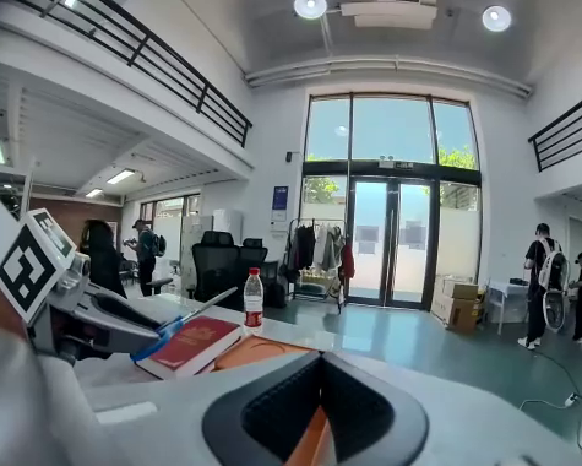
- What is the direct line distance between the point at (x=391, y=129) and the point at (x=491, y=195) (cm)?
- I get 229 centimetres.
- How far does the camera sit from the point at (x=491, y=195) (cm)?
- About 213 centimetres.
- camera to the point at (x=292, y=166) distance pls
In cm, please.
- Approximately 356 centimetres.
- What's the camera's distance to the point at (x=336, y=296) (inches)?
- That's 106 inches.
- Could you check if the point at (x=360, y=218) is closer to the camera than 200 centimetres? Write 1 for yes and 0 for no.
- 0
